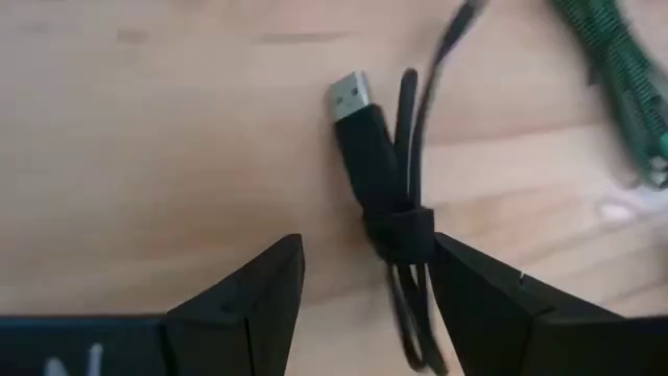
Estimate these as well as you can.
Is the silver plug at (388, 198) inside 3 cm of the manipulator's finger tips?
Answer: yes
